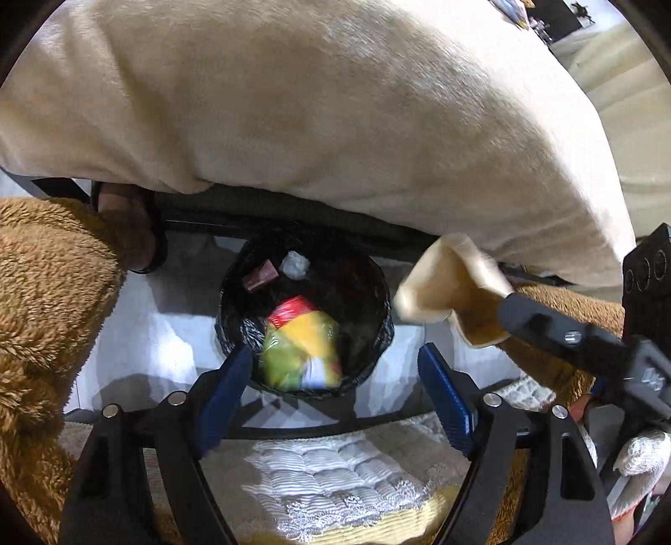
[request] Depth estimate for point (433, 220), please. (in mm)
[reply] 207 mm
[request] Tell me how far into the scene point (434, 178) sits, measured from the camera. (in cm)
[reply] 14.0 cm
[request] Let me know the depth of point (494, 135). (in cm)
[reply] 9.6 cm
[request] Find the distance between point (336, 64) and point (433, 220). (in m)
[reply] 0.162 m
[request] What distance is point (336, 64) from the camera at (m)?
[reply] 0.069 m
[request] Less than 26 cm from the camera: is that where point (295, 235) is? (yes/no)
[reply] no
